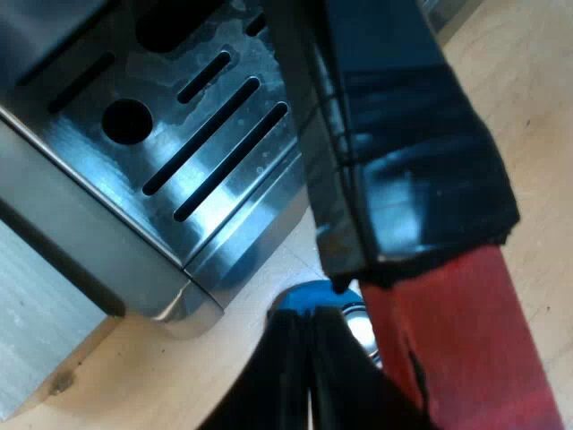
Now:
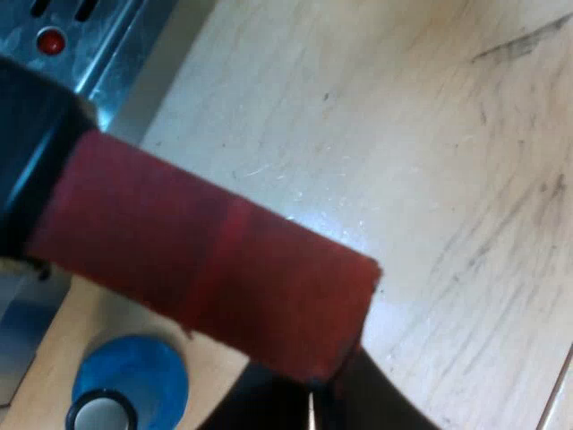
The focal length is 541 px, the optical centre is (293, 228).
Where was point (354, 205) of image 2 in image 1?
[536, 222]
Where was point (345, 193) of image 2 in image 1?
[529, 210]
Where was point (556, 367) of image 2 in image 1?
out of view
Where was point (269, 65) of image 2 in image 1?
[485, 83]
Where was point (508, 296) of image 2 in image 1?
out of view
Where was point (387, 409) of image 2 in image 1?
on the gripper
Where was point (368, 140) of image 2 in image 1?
[557, 169]
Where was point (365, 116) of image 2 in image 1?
[558, 148]
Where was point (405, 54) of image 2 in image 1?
out of view
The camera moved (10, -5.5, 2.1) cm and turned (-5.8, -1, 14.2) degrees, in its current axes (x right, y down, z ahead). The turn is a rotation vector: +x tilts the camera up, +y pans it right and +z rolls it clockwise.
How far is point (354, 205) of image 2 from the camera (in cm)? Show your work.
Same point in image 1: (536, 222)
Lens distortion: small
Without the rotation = (536, 222) rotated by (5.8, 1, -14.2) degrees = (534, 105)
Disparity in x = 534 - 354 = 180 px
Pixels from centre = 534 - 293 = 241 px
Depth = (focal length * move right - pixels from centre * move ahead) / disparity = (541 * 10 - 241 * 2.1) / 180 = (5410 - 506.1) / 180 = 4903.9 / 180 = 27.2 cm
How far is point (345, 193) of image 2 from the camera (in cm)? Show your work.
Same point in image 1: (529, 210)
Lens distortion: small
Without the rotation = (529, 210) rotated by (5.8, 1, -14.2) degrees = (525, 95)
Disparity in x = 525 - 345 = 180 px
Pixels from centre = 525 - 293 = 232 px
Depth = (focal length * move right - pixels from centre * move ahead) / disparity = (541 * 10 - 232 * 2.1) / 180 = (5410 - 487.2) / 180 = 4922.8 / 180 = 27.3 cm
